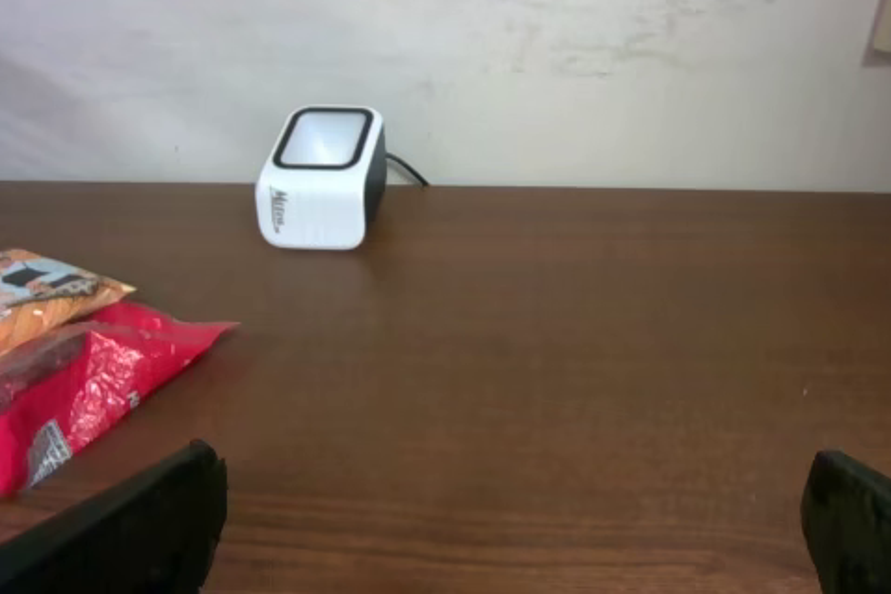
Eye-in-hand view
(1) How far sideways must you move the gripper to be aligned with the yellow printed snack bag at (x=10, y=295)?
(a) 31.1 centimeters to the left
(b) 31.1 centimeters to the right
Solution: (a) 31.1 centimeters to the left
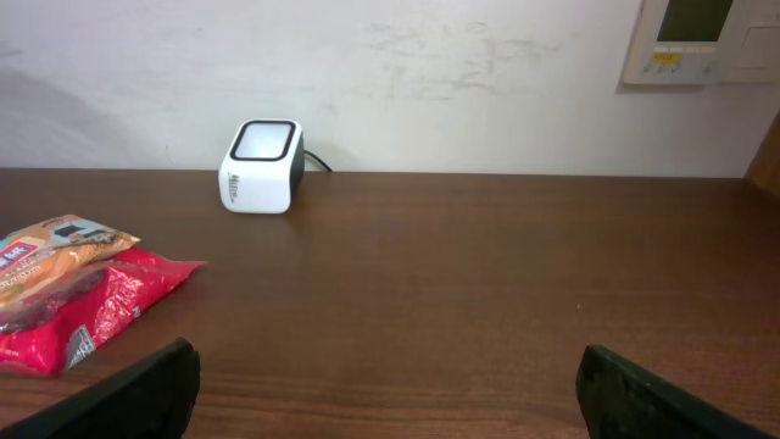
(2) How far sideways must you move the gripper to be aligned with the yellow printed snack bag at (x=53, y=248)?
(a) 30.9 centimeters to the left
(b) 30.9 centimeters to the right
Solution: (a) 30.9 centimeters to the left
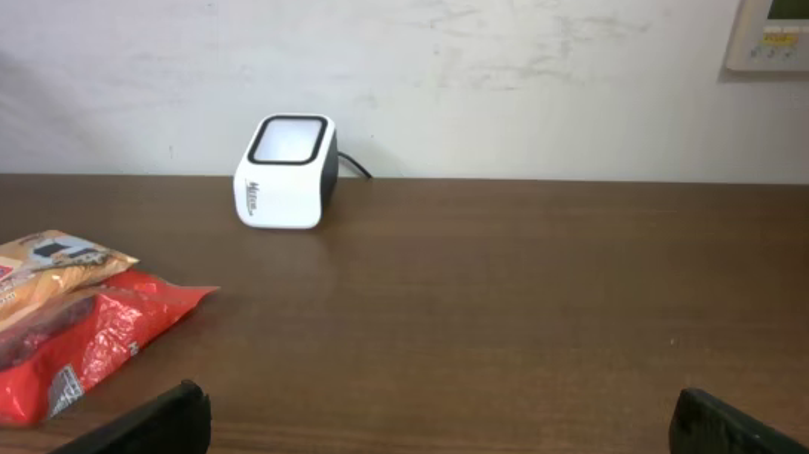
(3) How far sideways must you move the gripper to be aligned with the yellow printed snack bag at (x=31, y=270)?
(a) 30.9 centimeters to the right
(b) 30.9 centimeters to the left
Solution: (b) 30.9 centimeters to the left
